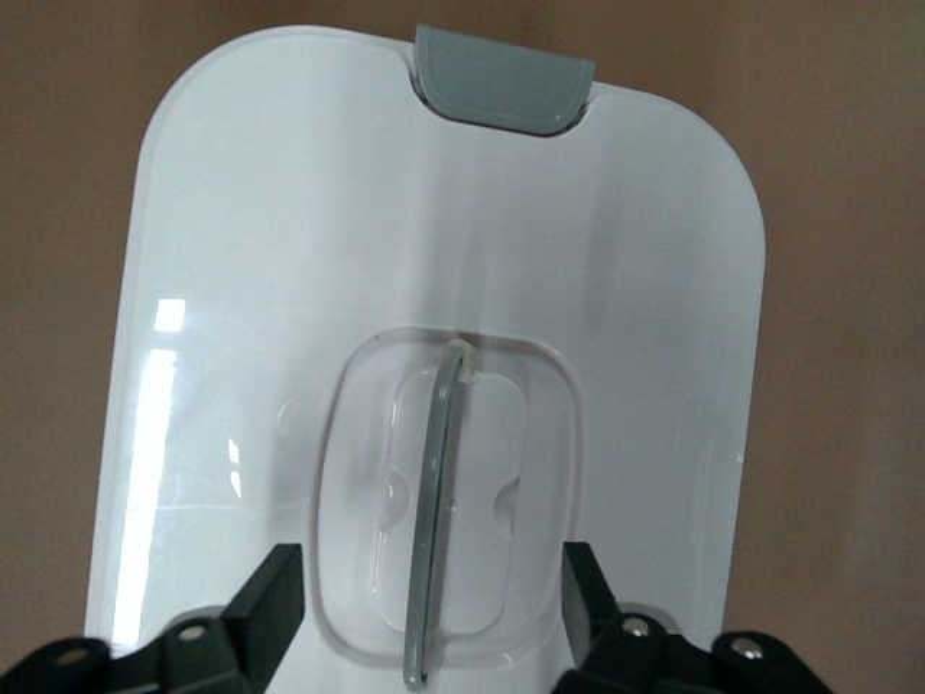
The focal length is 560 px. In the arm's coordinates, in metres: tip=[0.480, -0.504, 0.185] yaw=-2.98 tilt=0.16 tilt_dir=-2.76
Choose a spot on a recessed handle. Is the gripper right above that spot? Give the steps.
Recessed handle: at (441, 506)
Where the gripper would land: (422, 523)
Gap right in the picture ≈ 0.007 m
Gap up in the picture ≈ 0.005 m
Picture right, in the arm's axes = (cos(yaw), sin(yaw)) = (cos(-2.98), sin(-2.98)) = (-0.987, -0.161)
Picture up, in the arm's axes = (-sin(yaw), cos(yaw)) = (0.161, -0.987)
Move = gap right × picture right + gap up × picture up = 0.007 × (-0.987, -0.161) + 0.005 × (0.161, -0.987) = (-0.006, -0.006) m
Target = tip + move = (0.480, -0.504) + (-0.006, -0.006) = (0.474, -0.510) m
Distance to move = √((-0.006)² + (-0.006)²) = 0.008 m
Lined up (within 0.02 m)? 0.008 < 0.02, so yes
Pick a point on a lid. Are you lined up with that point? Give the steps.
Lid: at (231, 245)
Where the gripper would land: (422, 523)
Gap right in the picture ≈ -0.060 m
Gap up in the picture ≈ 0.098 m
Picture right, in the arm's axes = (cos(yaw), sin(yaw)) = (cos(-2.98), sin(-2.98)) = (-0.987, -0.161)
Picture up, in the arm's axes = (-sin(yaw), cos(yaw)) = (0.161, -0.987)
Move = gap right × picture right + gap up × picture up = -0.060 × (-0.987, -0.161) + 0.098 × (0.161, -0.987) = (0.075, -0.087) m
Target = tip + move = (0.480, -0.504) + (0.075, -0.087) = (0.555, -0.591) m
Distance to move = √(0.075² + (-0.087)²) = 0.115 m
Lined up (within 0.02 m)? 0.115 ≥ 0.02, so no
